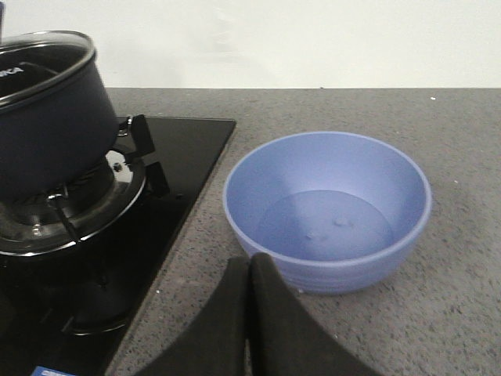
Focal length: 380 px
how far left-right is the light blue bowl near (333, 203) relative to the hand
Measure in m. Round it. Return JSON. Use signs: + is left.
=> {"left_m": -0.07}
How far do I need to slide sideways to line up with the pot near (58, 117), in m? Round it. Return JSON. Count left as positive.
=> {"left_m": 0.15}
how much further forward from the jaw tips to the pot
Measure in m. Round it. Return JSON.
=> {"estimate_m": 0.21}
